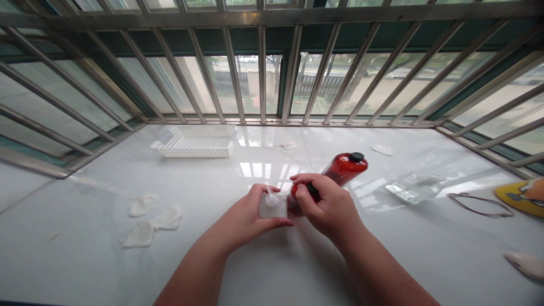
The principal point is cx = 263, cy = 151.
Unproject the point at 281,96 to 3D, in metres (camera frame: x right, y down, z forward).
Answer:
(0.081, -0.325, 0.586)

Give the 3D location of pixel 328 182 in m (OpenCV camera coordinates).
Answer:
(0.106, 0.069, 0.215)

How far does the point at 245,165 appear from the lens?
54.37 inches

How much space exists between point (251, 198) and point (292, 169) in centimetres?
74.7

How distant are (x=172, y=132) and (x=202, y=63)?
336 millimetres

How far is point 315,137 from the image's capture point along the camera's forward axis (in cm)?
66.5

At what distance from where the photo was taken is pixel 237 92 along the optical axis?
20.04 inches

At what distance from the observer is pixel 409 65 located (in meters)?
6.592

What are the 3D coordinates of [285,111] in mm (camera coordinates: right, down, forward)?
(96, -229, 574)

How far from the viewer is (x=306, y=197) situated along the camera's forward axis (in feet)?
0.704

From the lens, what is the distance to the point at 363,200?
4.337 feet

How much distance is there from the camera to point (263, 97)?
1.695 ft

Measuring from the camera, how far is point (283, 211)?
281 millimetres

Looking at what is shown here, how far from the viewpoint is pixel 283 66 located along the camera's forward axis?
1.582 ft
